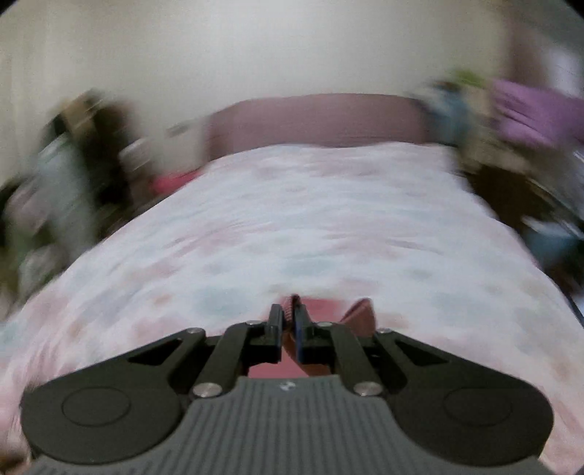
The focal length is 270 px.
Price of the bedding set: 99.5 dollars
Can you tell if the spot at pixel (195, 214) is closer to the camera than the spot at pixel (390, 133)?
Yes
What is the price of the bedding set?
The bedding set costs 99.5 dollars.
Estimate the camera's range to the spot at pixel (319, 77).
Roughly 2.00 m
is the spot at pixel (236, 212) behind the spot at pixel (220, 258) depth-wise
Yes
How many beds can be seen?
There is one bed.
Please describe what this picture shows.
A dark gripper is in front of a bed with a pale patterned cover in a blurry bedroom, with a small pinkish-brown item by its fingertips.
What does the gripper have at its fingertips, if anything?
A pinkish-brown, fabric-like item
Estimate the camera's range to the mauve headboard seen at (318, 119).
Roughly 1.92 m
